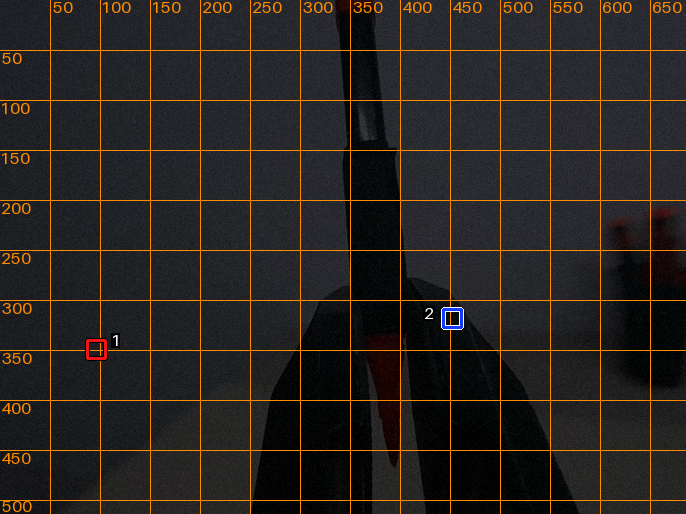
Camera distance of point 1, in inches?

~34.4 inches

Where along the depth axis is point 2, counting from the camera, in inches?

~3.0 inches

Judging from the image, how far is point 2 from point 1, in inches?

~38.4 inches

